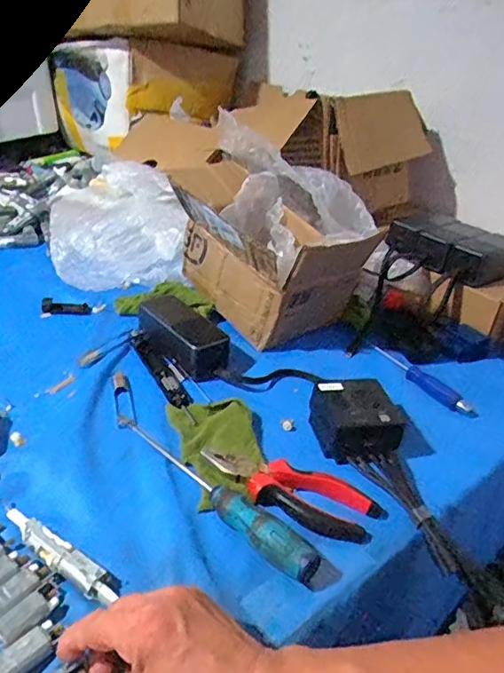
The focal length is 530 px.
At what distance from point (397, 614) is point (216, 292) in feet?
1.440

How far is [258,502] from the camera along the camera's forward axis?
0.465 m

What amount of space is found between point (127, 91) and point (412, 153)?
0.621m

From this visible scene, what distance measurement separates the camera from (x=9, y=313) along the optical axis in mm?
700

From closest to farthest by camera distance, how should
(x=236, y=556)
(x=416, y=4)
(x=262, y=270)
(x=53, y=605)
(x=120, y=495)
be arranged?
1. (x=53, y=605)
2. (x=236, y=556)
3. (x=120, y=495)
4. (x=262, y=270)
5. (x=416, y=4)

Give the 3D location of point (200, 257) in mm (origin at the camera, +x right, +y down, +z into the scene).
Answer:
(-70, -107, 723)

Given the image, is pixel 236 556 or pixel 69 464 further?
pixel 69 464

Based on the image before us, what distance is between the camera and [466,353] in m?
0.758

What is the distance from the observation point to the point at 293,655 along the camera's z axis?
313mm

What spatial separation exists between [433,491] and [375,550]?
0.096 meters

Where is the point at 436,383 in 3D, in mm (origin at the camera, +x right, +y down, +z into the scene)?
(224, 57, 652)

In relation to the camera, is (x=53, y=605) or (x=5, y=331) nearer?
(x=53, y=605)

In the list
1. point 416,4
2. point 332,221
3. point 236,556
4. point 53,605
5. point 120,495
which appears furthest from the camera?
point 416,4

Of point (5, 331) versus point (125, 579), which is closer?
point (125, 579)

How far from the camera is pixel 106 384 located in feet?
1.967

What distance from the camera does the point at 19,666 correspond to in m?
0.329

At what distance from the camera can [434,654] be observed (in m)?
0.306

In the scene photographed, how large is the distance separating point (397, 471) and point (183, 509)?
0.204 meters

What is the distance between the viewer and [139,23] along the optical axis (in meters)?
1.045

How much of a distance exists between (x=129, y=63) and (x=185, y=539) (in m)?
1.024

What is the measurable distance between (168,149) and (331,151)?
37.0 cm

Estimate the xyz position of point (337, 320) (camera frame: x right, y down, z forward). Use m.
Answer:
(0.116, -0.022, 0.723)

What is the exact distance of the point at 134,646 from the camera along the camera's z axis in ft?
0.971
